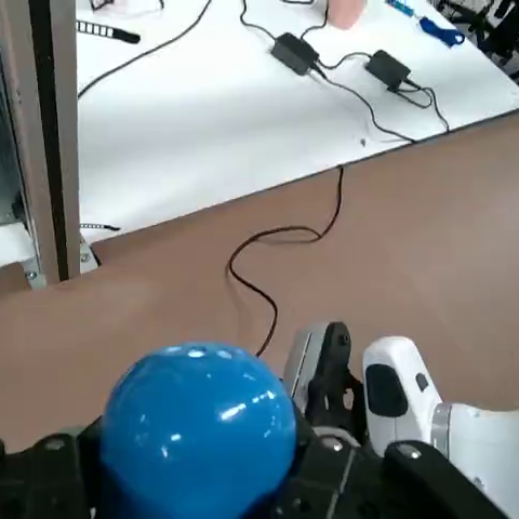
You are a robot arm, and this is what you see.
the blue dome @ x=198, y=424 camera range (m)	0.101
